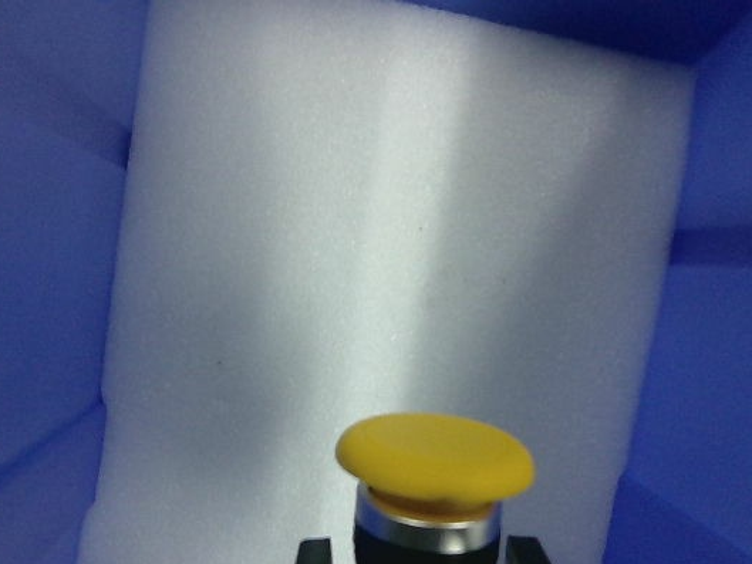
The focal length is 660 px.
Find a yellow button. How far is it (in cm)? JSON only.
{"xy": [428, 465], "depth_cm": 13.3}
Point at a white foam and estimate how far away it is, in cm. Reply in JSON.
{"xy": [400, 206], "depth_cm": 21.0}
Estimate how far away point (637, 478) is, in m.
0.220
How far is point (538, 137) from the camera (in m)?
0.213
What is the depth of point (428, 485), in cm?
13.0
